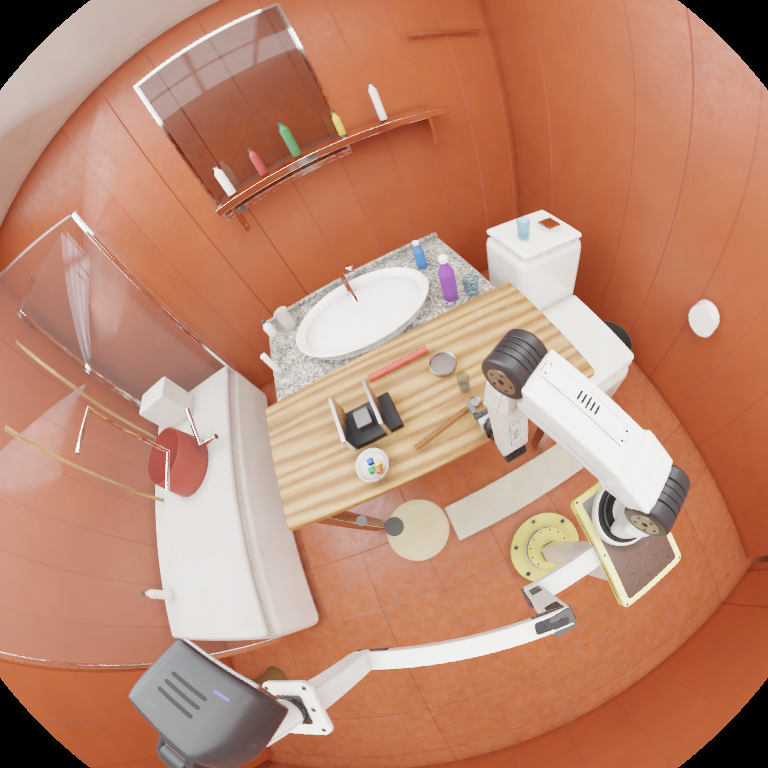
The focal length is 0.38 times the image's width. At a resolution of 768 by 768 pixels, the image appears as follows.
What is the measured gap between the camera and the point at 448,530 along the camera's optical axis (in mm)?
1361

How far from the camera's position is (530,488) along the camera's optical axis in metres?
1.313

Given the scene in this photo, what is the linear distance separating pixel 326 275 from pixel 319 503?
1445 mm

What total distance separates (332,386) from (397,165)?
52.25 inches

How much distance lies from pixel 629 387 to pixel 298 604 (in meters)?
2.286

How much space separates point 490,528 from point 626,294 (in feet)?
5.076

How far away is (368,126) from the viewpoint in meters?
1.039

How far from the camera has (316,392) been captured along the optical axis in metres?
1.047

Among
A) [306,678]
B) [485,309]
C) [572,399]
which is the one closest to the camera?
[572,399]

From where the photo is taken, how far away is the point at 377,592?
1292 mm

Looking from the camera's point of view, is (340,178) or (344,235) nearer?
(340,178)

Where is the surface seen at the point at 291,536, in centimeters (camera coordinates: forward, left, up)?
(152.6, 55.5, -91.5)

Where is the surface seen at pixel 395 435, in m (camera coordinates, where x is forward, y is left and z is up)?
(0.866, -0.035, -0.155)

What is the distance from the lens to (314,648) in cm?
117.6

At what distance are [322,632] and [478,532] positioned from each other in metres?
1.079

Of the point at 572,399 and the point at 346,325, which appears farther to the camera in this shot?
the point at 346,325

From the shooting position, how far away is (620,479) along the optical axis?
26.8cm

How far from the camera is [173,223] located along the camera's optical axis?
1116 mm

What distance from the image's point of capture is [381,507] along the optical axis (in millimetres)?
1541

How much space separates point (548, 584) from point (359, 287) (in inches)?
53.05

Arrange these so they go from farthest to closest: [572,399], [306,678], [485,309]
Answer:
[306,678] → [485,309] → [572,399]

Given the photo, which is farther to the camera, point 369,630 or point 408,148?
point 408,148

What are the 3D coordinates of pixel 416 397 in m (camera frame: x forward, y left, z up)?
(0.908, -0.102, -0.042)
